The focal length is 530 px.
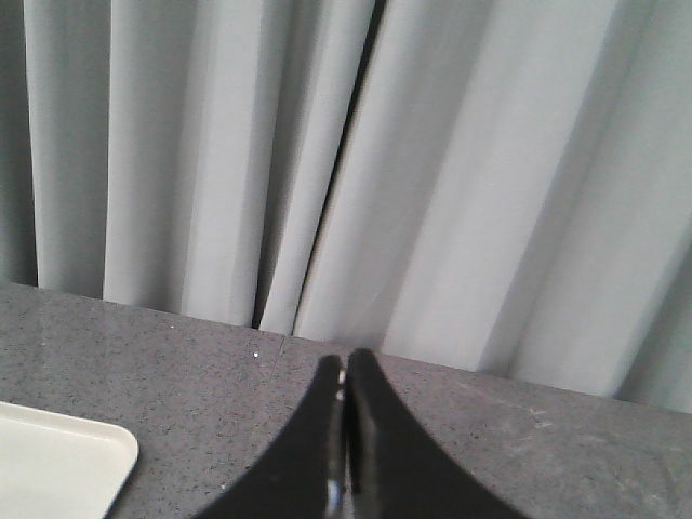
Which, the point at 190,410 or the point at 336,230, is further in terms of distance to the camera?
the point at 336,230

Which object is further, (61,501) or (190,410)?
(190,410)

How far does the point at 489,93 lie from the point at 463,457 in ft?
1.247

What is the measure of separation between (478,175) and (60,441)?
489 millimetres

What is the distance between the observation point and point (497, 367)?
2.314ft

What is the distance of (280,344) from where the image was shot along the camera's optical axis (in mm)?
650

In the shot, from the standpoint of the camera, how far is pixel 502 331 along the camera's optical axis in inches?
26.22

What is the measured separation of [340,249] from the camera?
62.1 centimetres

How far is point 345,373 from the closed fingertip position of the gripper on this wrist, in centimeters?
1.5

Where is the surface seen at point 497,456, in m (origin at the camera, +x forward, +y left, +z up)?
(0.546, -0.158, -0.214)

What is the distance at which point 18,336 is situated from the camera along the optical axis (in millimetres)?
576

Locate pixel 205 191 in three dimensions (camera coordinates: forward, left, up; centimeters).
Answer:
(61.5, 15.8, 6.4)

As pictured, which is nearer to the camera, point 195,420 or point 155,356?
point 195,420

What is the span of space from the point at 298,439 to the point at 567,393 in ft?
2.213

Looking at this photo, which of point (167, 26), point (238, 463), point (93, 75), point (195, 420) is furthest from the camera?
point (93, 75)

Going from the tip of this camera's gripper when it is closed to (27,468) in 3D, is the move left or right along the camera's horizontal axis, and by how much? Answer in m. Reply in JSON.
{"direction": "left", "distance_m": 0.256}

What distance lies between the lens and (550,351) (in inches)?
27.47

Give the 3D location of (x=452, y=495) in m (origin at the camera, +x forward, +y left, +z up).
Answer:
(0.064, -0.013, -0.030)

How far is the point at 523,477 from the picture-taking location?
1.732ft

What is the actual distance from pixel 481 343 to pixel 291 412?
255 millimetres

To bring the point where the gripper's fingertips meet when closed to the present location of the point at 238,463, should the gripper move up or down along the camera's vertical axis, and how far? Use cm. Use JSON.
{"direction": "down", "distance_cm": 16.1}

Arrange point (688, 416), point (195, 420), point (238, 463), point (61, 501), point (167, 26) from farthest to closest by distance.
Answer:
point (688, 416), point (167, 26), point (195, 420), point (238, 463), point (61, 501)

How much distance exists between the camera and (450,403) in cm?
60.8

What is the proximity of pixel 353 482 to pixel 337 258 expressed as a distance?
21.03 inches

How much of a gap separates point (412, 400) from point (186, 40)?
46.5 centimetres

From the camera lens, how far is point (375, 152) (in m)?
0.576

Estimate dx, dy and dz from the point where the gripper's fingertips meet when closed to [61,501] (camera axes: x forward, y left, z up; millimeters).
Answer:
(294, 218, -162)
